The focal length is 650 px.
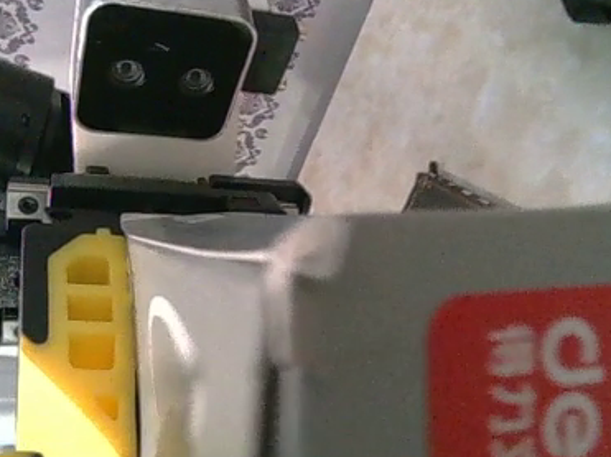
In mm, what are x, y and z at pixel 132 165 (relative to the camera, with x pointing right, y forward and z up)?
(-53, 197, 20)

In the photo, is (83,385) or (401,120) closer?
(83,385)

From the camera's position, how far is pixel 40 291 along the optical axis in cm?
15.1

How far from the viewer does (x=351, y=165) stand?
0.62 meters

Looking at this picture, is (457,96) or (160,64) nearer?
(160,64)

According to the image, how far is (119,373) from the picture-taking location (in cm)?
14.2

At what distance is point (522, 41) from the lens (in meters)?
0.44

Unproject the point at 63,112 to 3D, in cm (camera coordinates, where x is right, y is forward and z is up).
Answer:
(-9.7, 25.3, 4.7)

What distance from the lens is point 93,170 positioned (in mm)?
195

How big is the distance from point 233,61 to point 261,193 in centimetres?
5.3

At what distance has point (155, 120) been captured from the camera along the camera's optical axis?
0.18 m

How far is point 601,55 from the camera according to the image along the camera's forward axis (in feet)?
1.25

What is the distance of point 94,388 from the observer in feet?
0.45

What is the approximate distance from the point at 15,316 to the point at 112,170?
0.183 ft

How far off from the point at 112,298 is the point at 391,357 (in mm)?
129

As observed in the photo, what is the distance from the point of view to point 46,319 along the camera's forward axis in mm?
146

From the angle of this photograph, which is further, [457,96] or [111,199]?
[457,96]

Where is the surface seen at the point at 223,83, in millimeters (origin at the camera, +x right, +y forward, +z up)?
(-23, 177, 40)

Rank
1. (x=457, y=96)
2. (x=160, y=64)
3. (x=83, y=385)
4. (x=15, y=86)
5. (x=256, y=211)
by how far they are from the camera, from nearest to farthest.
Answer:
1. (x=83, y=385)
2. (x=160, y=64)
3. (x=256, y=211)
4. (x=15, y=86)
5. (x=457, y=96)

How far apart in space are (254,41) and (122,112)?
0.139 feet

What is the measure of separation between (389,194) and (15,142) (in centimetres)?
36.3

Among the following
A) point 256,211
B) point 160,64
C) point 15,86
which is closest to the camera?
point 160,64

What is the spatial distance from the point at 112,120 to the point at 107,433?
0.290 ft
